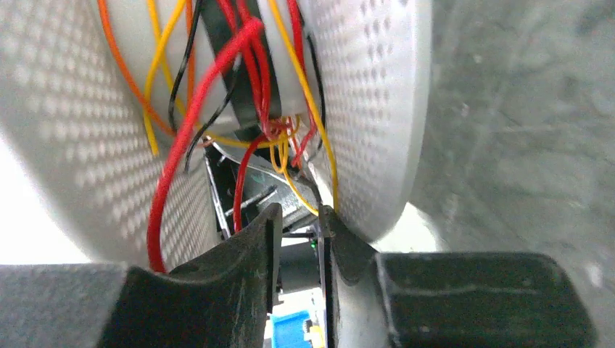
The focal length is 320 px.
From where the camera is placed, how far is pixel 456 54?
9.7 centimetres

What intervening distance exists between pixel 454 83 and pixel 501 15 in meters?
0.03

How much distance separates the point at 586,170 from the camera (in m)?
0.06

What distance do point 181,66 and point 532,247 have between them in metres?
0.15

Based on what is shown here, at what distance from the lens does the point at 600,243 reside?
0.06 metres

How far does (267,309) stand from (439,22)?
0.11 meters

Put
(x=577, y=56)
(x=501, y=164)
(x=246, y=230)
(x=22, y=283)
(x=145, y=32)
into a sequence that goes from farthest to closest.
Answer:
(x=145, y=32), (x=246, y=230), (x=501, y=164), (x=577, y=56), (x=22, y=283)

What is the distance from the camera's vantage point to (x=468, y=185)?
100 mm

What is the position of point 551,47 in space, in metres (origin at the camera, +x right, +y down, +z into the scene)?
(0.050, -0.026, 0.065)

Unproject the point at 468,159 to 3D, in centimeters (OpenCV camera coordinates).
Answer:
(4.9, -0.4, 9.9)

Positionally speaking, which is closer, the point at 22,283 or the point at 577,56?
the point at 22,283

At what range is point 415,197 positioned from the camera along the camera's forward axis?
13.9 centimetres

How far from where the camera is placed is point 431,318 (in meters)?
0.03

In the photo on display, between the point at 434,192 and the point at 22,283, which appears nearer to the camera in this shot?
the point at 22,283

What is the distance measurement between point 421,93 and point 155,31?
120mm

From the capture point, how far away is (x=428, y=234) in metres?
0.13

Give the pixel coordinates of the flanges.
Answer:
(366, 109)

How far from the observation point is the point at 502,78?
0.08 m
